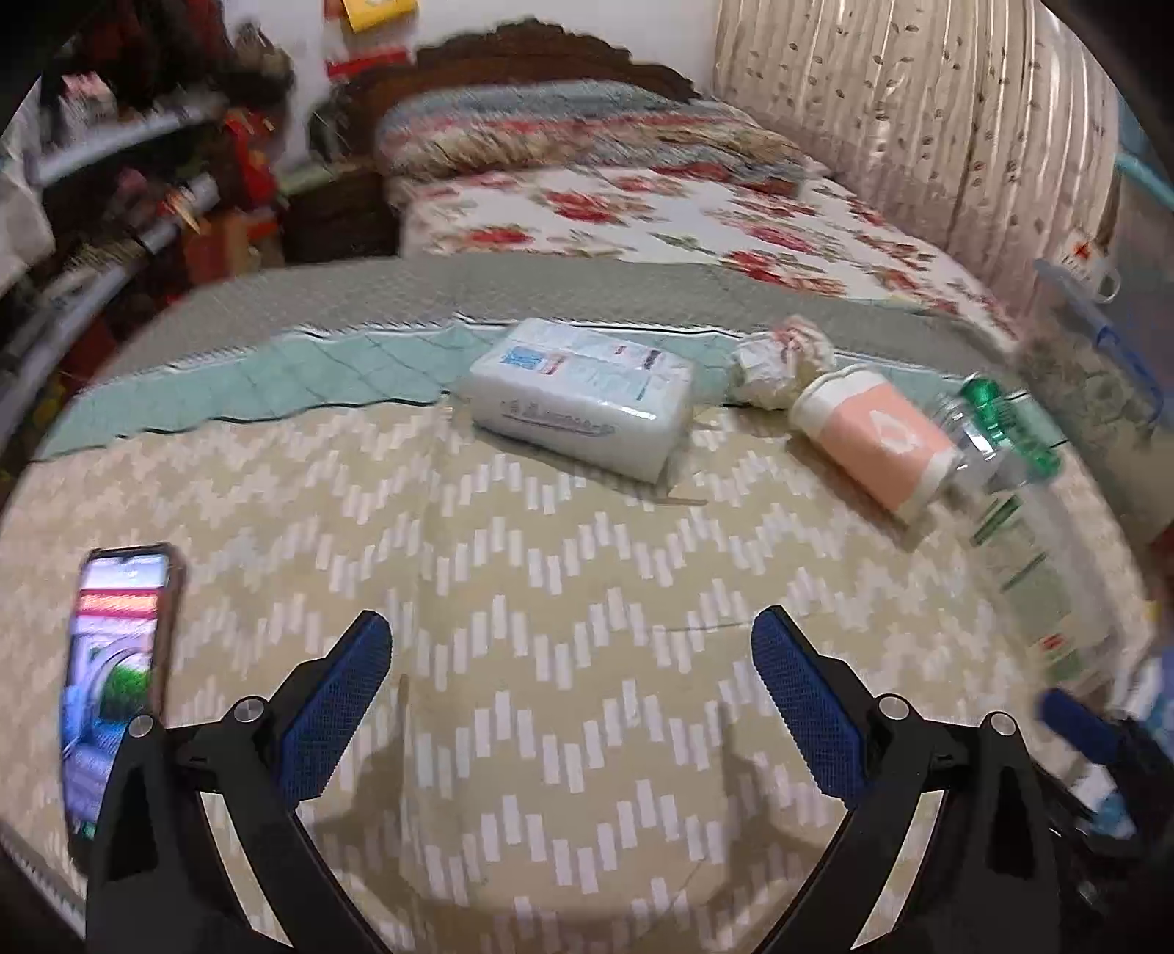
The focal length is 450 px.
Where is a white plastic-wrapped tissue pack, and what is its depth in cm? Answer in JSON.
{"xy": [596, 398], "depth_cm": 19.7}
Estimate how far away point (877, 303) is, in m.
0.481
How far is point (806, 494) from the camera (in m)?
0.217
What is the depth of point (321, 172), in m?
1.198
